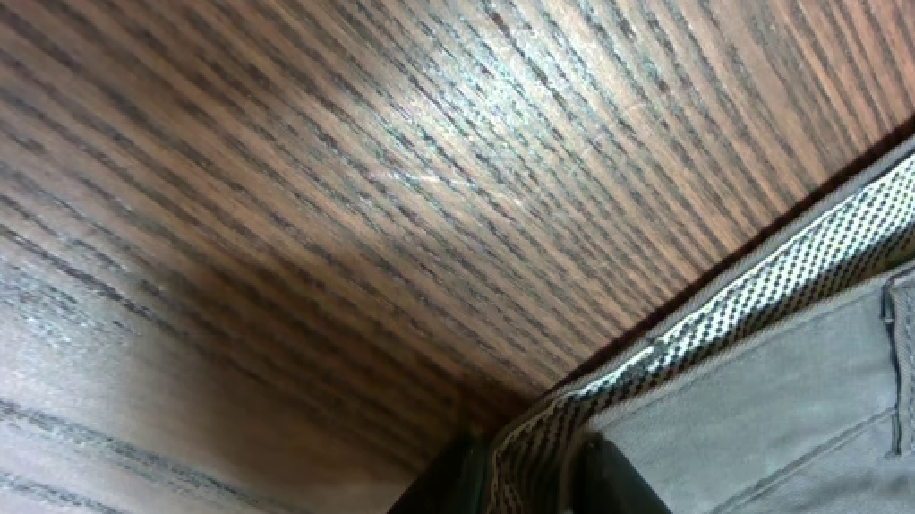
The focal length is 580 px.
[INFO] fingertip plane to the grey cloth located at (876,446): 2.8 centimeters
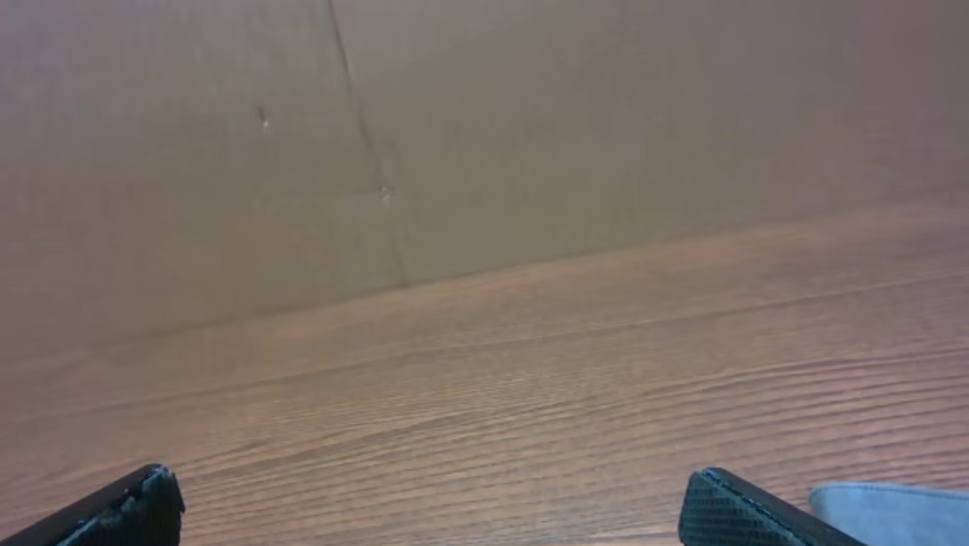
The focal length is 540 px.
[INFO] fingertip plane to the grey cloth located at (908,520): 10.8 centimeters
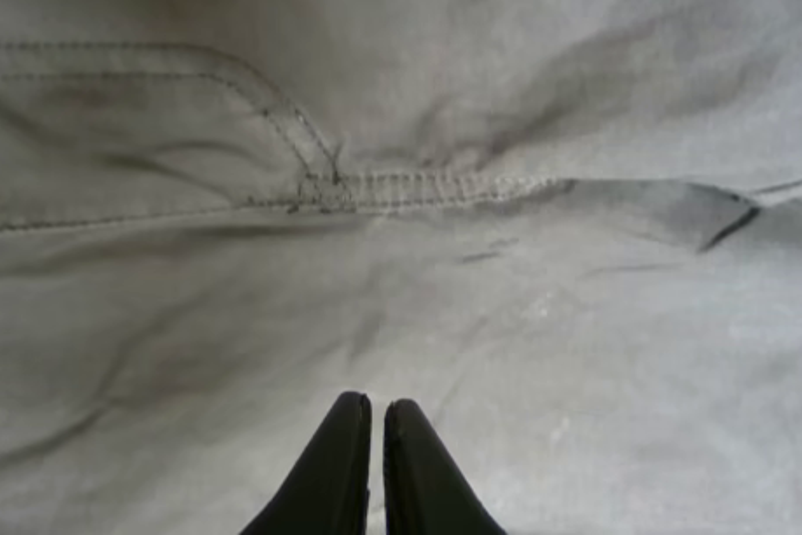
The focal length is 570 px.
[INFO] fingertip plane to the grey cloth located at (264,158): 7.4 centimeters
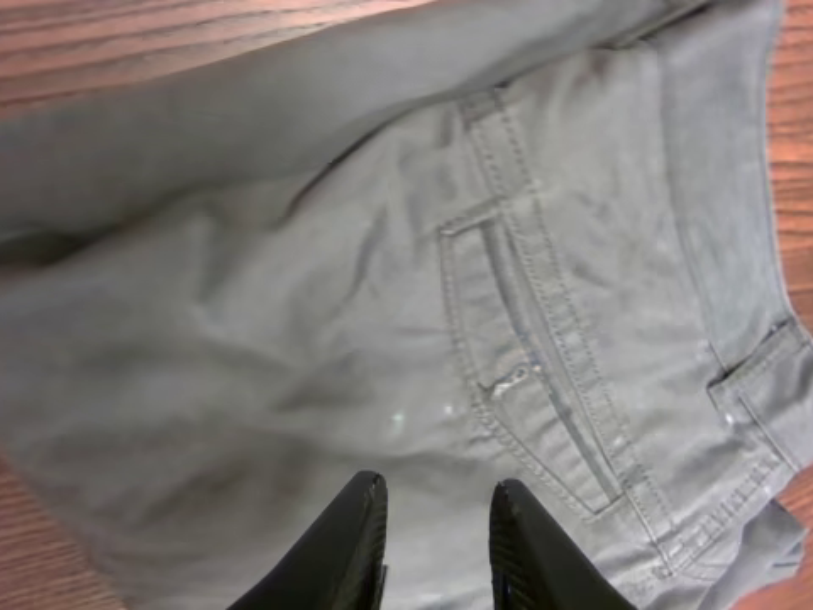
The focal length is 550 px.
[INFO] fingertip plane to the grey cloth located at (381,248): 11.1 centimeters
